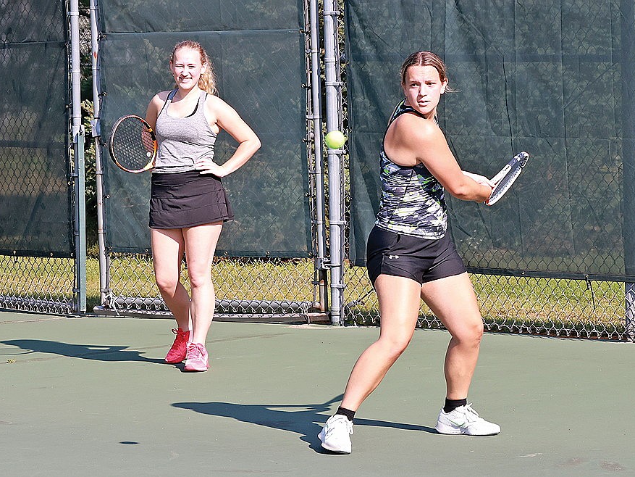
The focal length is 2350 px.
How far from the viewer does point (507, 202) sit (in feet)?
47.0

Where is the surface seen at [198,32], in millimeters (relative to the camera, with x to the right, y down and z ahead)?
(-809, -1390, 15943)

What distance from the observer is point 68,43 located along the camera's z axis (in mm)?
16541

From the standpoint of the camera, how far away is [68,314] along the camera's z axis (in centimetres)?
1715

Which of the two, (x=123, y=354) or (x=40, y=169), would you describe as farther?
(x=40, y=169)

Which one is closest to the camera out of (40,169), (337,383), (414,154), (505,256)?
(414,154)

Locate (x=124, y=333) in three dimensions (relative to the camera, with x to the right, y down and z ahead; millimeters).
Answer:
(-1258, 619, 15316)

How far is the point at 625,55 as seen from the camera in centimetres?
1351

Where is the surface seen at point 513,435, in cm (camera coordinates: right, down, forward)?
(77, 77, 928)

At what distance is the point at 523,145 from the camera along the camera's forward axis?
14169 millimetres

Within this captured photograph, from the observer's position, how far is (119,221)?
54.8 feet

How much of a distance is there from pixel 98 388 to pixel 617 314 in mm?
5967

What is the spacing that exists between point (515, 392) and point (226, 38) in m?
5.34

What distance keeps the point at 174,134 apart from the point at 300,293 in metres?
6.86

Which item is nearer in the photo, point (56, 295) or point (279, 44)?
point (279, 44)

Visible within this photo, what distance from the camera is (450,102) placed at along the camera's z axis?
47.7 ft

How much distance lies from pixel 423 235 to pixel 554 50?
5.27 meters

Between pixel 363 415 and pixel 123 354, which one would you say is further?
pixel 123 354

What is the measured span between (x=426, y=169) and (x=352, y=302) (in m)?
7.30

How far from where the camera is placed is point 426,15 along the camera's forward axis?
14.7 m

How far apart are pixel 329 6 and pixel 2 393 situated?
5066 millimetres

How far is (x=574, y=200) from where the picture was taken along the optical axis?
45.7 feet

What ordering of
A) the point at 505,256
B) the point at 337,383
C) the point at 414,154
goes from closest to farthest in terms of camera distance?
the point at 414,154
the point at 337,383
the point at 505,256
